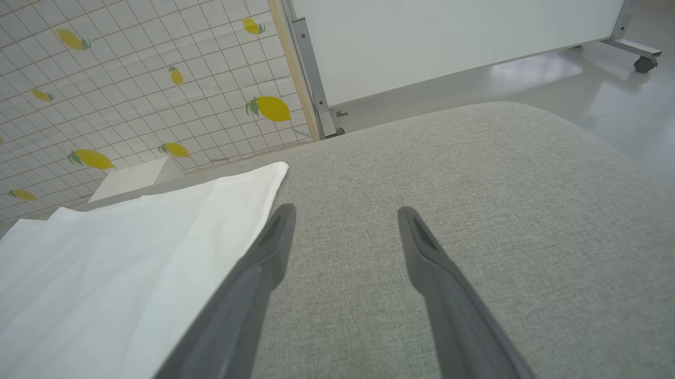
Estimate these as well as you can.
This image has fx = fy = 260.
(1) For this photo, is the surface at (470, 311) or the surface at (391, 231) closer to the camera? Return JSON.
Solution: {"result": "surface at (470, 311)"}
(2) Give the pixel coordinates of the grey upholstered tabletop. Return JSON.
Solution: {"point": [474, 185]}
